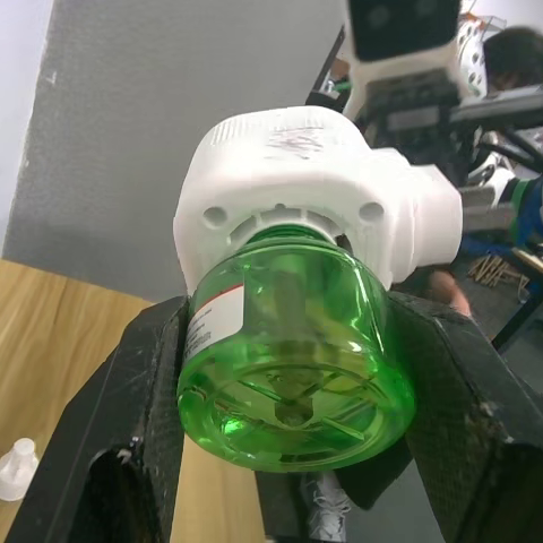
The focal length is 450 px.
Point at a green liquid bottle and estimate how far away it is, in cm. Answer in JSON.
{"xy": [294, 385], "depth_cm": 7.2}
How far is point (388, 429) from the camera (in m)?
0.079
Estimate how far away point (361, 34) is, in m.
0.184
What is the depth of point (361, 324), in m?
0.073
